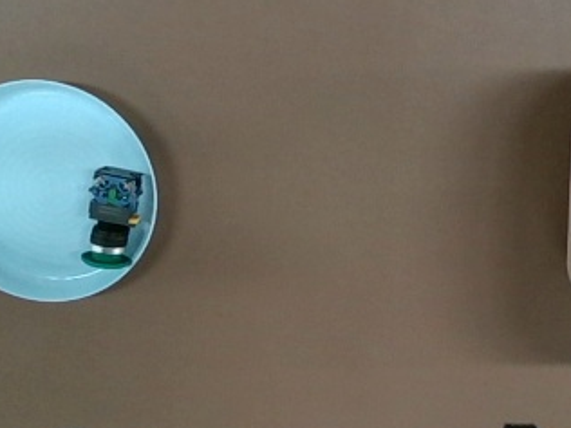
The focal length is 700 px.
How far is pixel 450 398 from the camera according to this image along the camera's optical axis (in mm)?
622

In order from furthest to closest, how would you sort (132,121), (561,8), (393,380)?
(393,380), (132,121), (561,8)

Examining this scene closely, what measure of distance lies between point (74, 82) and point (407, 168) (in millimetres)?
279

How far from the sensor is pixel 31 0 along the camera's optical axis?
1.840ft

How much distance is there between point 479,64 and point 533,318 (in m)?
0.226

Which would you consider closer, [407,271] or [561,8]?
[561,8]

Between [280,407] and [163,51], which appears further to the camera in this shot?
[280,407]

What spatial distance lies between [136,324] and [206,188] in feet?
0.453

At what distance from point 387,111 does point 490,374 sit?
0.252 m

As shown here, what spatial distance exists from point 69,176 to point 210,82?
142mm

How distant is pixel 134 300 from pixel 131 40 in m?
0.221

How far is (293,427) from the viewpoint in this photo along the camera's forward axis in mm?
642

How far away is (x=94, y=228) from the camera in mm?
579

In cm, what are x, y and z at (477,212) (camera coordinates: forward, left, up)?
(57.6, -16.1, 0.2)

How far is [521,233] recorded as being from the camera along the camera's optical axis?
1.896 ft

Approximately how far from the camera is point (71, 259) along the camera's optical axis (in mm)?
612

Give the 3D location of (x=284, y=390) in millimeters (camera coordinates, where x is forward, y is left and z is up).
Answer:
(633, 0, -156)

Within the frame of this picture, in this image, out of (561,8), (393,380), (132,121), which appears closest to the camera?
(561,8)

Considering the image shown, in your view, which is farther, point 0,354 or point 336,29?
point 0,354

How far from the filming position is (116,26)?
1.839ft

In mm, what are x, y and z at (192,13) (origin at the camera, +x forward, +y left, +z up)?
(553, 73, 159)

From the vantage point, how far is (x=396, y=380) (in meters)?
0.622

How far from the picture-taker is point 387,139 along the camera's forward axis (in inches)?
22.30
